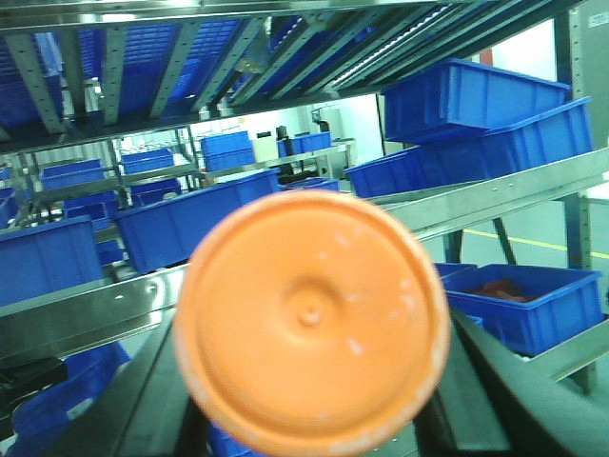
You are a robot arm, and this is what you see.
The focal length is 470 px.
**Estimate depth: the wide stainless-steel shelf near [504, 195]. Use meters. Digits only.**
1.243

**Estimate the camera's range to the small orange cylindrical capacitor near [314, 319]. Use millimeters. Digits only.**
80

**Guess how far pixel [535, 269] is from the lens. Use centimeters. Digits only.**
159.6

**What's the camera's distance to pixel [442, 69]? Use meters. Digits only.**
1.285

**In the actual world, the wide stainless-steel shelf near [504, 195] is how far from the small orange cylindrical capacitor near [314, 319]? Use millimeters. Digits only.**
1278

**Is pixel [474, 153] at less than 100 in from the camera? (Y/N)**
Y

